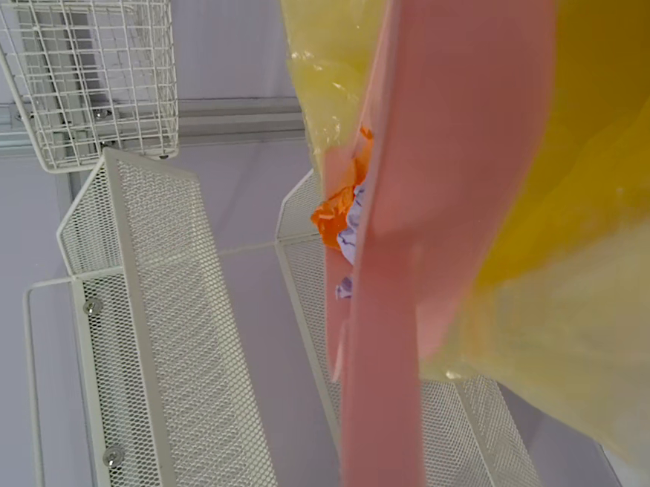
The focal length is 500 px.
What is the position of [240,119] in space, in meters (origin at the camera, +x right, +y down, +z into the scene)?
(-0.089, -0.126, 0.573)

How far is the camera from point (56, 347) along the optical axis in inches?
16.28

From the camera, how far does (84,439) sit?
382mm

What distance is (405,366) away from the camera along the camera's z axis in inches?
3.03

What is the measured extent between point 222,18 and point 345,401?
1.597 ft

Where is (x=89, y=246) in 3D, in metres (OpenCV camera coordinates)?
(-0.171, 0.003, 0.397)

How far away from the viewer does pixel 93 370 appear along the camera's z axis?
40.1 centimetres

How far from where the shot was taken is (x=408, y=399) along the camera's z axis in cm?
7.4

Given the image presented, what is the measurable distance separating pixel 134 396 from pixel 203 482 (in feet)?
0.512

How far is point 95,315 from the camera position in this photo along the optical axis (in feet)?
1.386

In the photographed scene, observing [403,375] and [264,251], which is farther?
[264,251]

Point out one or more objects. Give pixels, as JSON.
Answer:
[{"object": "dustpan", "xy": [460, 96]}]

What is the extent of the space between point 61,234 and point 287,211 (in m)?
0.170

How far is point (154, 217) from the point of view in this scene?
13.22 inches

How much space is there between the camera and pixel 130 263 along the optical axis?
301 mm

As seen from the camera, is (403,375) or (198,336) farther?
(198,336)

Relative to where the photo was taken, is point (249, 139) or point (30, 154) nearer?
point (30, 154)

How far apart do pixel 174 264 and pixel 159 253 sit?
11mm
